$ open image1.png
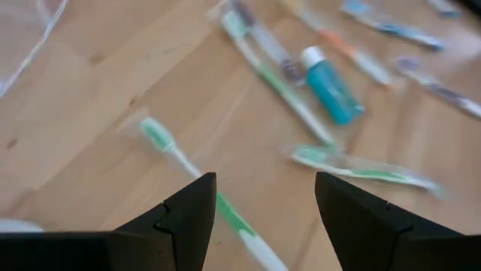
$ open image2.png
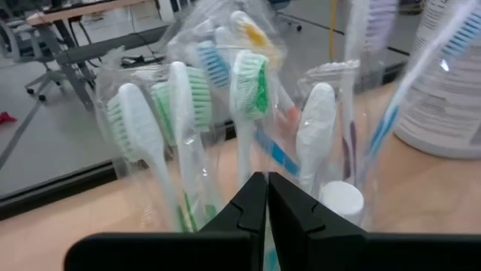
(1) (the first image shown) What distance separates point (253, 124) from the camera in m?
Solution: approximately 0.230 m
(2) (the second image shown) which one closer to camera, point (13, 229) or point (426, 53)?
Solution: point (426, 53)
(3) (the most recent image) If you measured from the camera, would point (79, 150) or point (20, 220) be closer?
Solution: point (20, 220)
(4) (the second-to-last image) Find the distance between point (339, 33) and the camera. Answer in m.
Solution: approximately 0.319 m
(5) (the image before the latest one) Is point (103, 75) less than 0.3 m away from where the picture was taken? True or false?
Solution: true
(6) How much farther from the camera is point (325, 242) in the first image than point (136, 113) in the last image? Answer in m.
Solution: 0.111 m
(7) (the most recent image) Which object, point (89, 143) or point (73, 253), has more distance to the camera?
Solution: point (89, 143)
